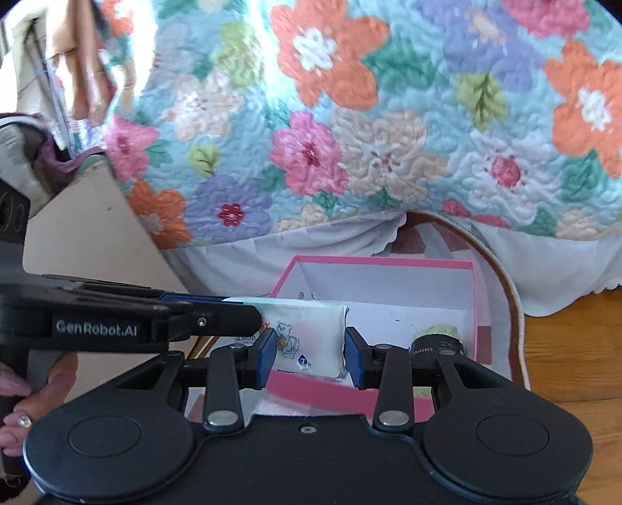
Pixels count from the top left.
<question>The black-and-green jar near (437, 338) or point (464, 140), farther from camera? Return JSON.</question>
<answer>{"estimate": "black-and-green jar near (437, 338)"}</answer>
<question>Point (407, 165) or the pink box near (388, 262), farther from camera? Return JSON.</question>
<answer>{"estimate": "pink box near (388, 262)"}</answer>
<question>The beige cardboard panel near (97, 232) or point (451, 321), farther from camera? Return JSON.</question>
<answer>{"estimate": "point (451, 321)"}</answer>
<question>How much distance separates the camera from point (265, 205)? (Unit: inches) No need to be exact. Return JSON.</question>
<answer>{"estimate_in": 20}</answer>
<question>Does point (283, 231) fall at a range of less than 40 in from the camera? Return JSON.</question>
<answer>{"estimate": true}</answer>
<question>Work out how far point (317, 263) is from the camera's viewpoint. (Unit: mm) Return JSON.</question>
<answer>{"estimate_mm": 470}</answer>
